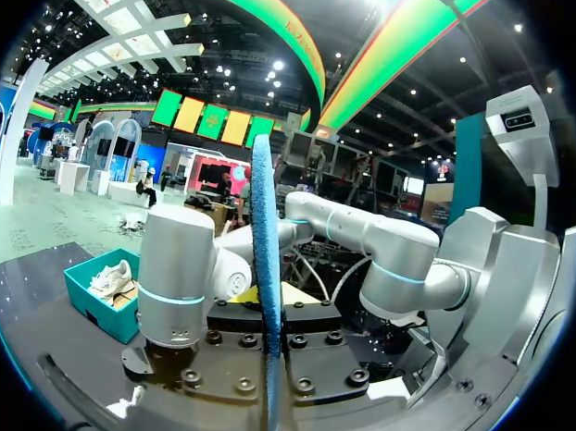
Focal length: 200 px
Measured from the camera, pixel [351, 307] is 2371 mm away.
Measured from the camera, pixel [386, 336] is 1824 mm away.
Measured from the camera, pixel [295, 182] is 2563 mm away.
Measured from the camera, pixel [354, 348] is 1573 mm away.
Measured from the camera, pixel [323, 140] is 2241 mm away.
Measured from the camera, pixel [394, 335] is 1827 mm away.
